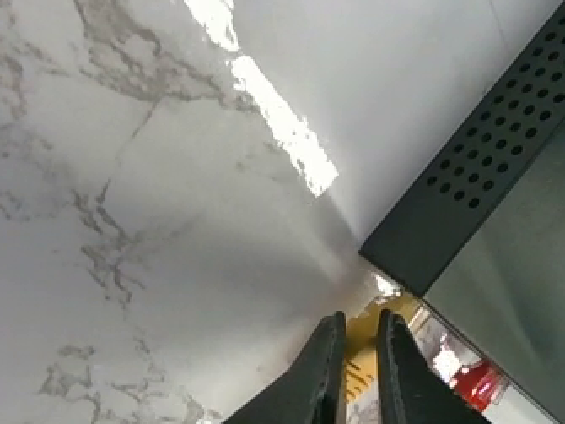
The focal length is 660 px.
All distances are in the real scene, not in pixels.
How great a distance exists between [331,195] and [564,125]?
0.053 meters

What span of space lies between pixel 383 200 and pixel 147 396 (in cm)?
6.8

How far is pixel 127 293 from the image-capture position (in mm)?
134

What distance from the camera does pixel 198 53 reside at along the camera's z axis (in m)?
0.123

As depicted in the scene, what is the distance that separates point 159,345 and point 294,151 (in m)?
0.049

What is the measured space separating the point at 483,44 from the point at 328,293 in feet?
0.224

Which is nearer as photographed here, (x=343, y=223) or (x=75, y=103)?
(x=75, y=103)

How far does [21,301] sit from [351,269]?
0.071 m

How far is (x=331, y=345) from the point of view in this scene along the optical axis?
12.0 centimetres

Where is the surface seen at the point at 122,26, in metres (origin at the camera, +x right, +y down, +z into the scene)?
(-0.026, -0.031, 0.115)

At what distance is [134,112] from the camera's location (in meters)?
0.121

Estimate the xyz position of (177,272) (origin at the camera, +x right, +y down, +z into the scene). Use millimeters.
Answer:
(-21, 12, 137)

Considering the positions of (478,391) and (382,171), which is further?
(478,391)

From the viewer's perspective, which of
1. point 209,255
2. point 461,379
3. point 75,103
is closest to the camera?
point 75,103

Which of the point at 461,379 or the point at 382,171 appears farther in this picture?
the point at 461,379

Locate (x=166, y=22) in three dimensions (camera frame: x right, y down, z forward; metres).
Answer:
(-0.020, -0.032, 0.118)

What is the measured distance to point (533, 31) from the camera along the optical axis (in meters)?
0.156

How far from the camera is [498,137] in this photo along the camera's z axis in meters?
0.145

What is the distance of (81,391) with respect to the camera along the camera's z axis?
0.450ft

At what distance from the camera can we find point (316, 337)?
0.128 metres

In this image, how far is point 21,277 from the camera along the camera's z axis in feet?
0.405

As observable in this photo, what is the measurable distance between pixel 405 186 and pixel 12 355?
9.0 centimetres

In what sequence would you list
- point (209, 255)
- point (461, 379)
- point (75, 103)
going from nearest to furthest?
point (75, 103)
point (209, 255)
point (461, 379)
